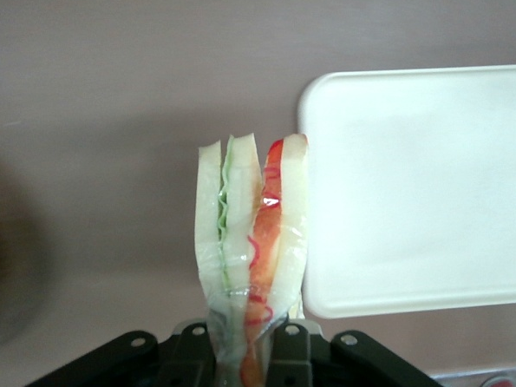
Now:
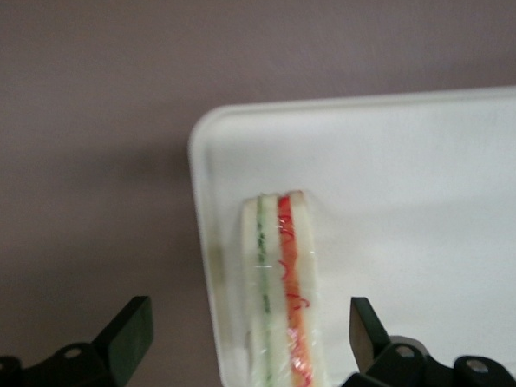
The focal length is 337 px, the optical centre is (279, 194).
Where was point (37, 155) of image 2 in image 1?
[168, 109]
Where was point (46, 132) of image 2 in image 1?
[177, 88]
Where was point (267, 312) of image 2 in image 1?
moved
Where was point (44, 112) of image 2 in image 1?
[178, 71]
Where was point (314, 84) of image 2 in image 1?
[402, 54]
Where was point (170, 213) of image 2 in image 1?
hidden
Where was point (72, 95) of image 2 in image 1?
[203, 58]
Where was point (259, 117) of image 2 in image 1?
[356, 80]
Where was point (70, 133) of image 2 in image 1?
[198, 90]
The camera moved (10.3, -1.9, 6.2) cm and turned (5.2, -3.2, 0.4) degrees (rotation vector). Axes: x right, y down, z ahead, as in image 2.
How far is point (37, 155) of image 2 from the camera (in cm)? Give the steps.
In image 1: (168, 109)
Lens distortion: small
With the camera's turn undone = (168, 109) rotated by (-5.2, 3.2, -0.4) degrees = (190, 143)
Shift in x = 190 − 37 = 153 px
Pixels from centre = 190 − 279 = -89 px
Depth = (focal length × move right − pixels from centre × move ahead) / shift = (337 × 10.3 − (-89) × 6.2) / 153 = (3471.1 − (-551.8)) / 153 = 4022.9 / 153 = 26.3 cm
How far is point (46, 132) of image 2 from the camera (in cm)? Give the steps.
In image 1: (177, 88)
Lens distortion: small
With the camera's turn undone = (177, 88) rotated by (-5.2, 3.2, -0.4) degrees = (199, 123)
Shift in x = 199 − 46 = 153 px
Pixels from centre = 199 − 279 = -80 px
Depth = (focal length × move right − pixels from centre × move ahead) / shift = (337 × 10.3 − (-80) × 6.2) / 153 = (3471.1 − (-496)) / 153 = 3967.1 / 153 = 25.9 cm
